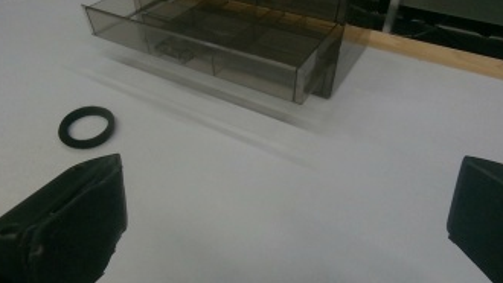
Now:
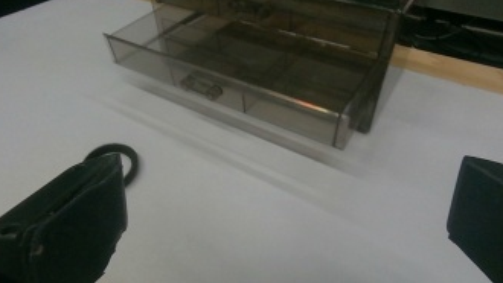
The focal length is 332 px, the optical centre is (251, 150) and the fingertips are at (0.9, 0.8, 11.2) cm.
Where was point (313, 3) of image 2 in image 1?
out of view
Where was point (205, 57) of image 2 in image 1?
[179, 29]
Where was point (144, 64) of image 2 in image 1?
[120, 36]
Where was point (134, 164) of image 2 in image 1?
[110, 124]
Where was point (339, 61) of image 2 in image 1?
[299, 30]
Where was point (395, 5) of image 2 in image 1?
out of view
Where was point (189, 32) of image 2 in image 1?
[166, 10]
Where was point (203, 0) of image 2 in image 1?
out of view
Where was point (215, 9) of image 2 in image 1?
out of view
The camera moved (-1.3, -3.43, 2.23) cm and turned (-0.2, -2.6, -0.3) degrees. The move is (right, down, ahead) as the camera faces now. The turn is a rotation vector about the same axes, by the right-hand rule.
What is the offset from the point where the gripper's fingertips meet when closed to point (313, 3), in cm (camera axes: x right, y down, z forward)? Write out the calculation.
Same point in image 1: out of view, so can't triangulate
Estimated depth ~ 24.1 cm
Right of the camera = (x - centre x) * depth / focal length = (313 - 251) * 24.1 / 332 = 4.5 cm
Down from the camera = (y - centre y) * depth / focal length = (3 - 150) * 24.1 / 332 = -10.7 cm
Offset = (right, down, depth) - fingertips = (4.5, -10.7, 24.1) - (0.9, 0.8, 11.2) = (3.6, -11.5, 12.9) cm
Would the fingertips close on that exact spot? no
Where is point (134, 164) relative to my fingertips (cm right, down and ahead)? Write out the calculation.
Same point in image 1: (110, 124)
Lens distortion: small
With the camera's turn undone = (110, 124) rotated by (0.2, 2.6, 0.3) degrees = (128, 123)
Shift in y = 123 - 164 = -41 px
Pixels from centre = 123 - 150 = -27 px
Depth = (focal length * move down - pixels from centre * move ahead) / shift = (332 * (-3.43) - (-27) * 2.23) / (-41) = (-1138.76 - (-60.21)) / (-41) = -1078.55 / (-41) = 26.3 cm
Right of the camera = (x - centre x) * depth / focal length = (134 - 251) * 26.3 / 332 = -9.3 cm
Down from the camera = (y - centre y) * depth / focal length = (164 - 150) * 26.3 / 332 = 1.1 cm
Offset = (right, down, depth) - fingertips = (-9.3, 1.1, 26.3) - (0.9, 0.8, 11.2) = (-10.2, 0.3, 15.1) cm
Would the fingertips close on that exact spot? no
